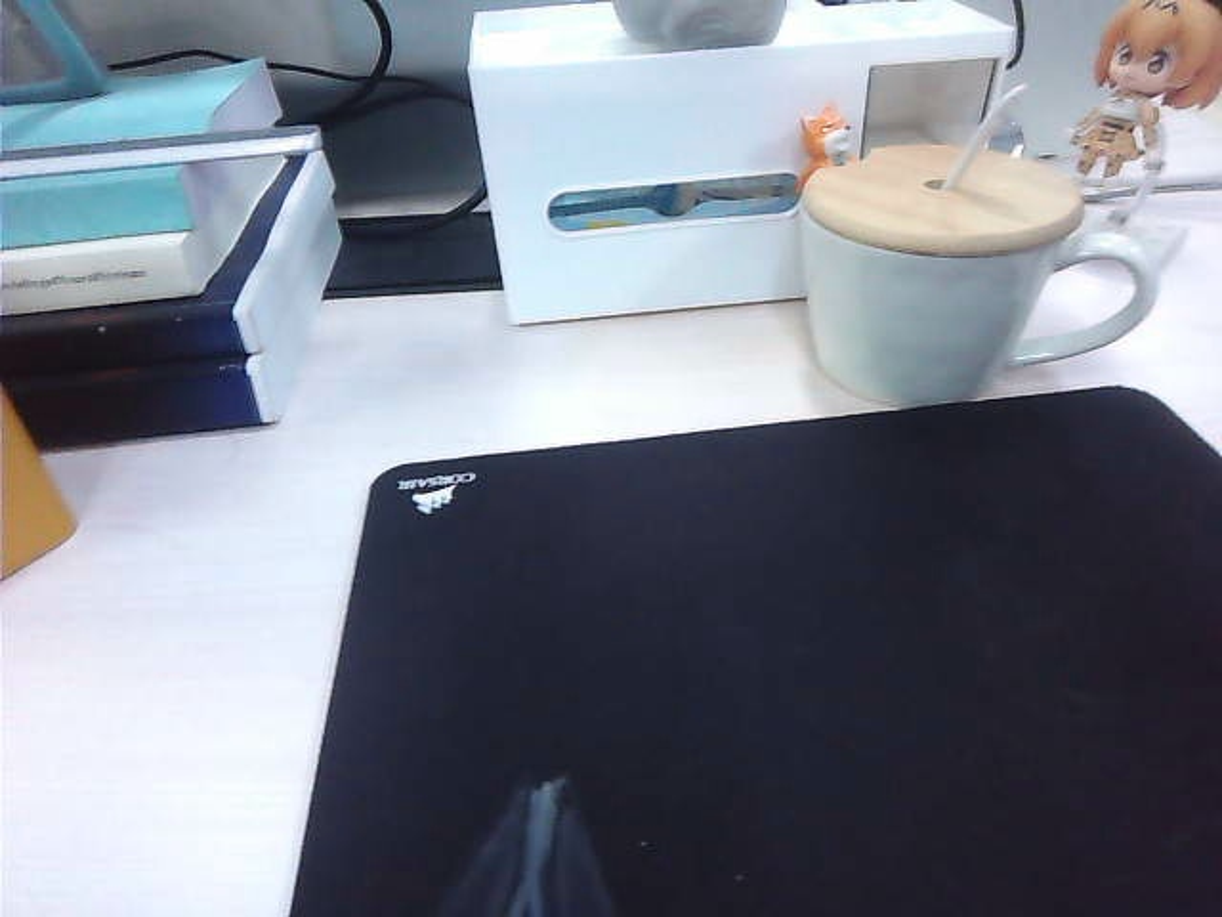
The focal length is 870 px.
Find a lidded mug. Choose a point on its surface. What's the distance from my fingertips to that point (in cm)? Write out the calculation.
Where the fingertips would meet: at (541, 793), depth ≈ 9.6 cm
Lidded mug: at (938, 276), depth ≈ 30.9 cm
Ahead = object depth - fingertip depth = 30.9 - 9.6 = 21.3 cm
Right of the fingertips ≈ 12.1 cm
Down from the fingertips ≈ -10.1 cm
Total distance = √(ahead² + right² + down²) = √(21.3² + 12.1² + (-10.1)²) = 26.5 cm
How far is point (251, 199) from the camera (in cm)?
43.8
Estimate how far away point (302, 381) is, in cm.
40.5
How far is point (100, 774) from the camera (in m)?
0.241
